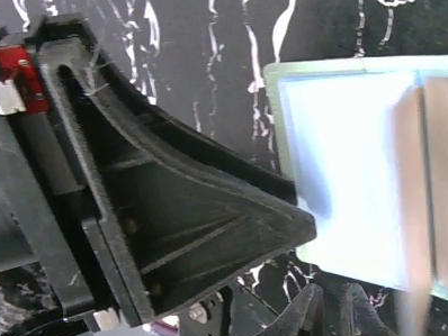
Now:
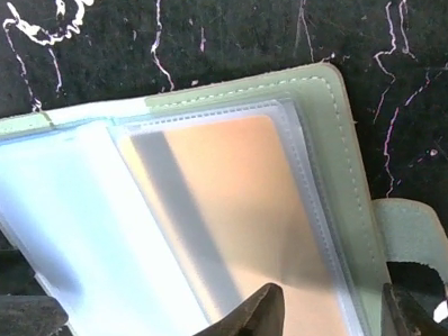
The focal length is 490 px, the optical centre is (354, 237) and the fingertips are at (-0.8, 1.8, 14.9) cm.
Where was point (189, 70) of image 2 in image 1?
out of view
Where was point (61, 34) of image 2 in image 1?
out of view
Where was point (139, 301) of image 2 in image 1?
[378, 234]
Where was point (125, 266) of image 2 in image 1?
[380, 200]
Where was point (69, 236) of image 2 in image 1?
[343, 165]
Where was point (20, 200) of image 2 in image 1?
[311, 128]
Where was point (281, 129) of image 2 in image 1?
out of view
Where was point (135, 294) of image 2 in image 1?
[378, 227]
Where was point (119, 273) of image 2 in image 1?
[372, 205]
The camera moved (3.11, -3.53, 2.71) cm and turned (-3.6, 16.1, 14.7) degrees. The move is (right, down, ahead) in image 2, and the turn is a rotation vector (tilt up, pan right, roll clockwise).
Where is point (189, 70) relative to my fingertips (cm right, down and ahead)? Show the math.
Same point in image 1: out of view, so can't triangulate
Depth by eye: about 13.5 cm
Right of the camera = (x - centre x) * depth / focal length = (189 - 354) * 13.5 / 490 = -4.5 cm
Down from the camera = (y - centre y) * depth / focal length = (70 - 237) * 13.5 / 490 = -4.6 cm
From the fingertips = (right, down, depth) - fingertips = (-4.5, -4.6, 13.5) - (-0.8, 1.8, 14.9) = (-3.7, -6.4, -1.4) cm
Between the fingers? no
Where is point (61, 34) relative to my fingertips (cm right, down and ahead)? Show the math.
Same point in image 1: out of view, so can't triangulate
Depth by eye: about 14.0 cm
Right of the camera: about -8.5 cm
Down from the camera: about -5.9 cm
From the fingertips = (right, down, depth) - fingertips = (-8.5, -5.9, 14.0) - (-0.8, 1.8, 14.9) = (-7.7, -7.7, -0.9) cm
Between the fingers? no
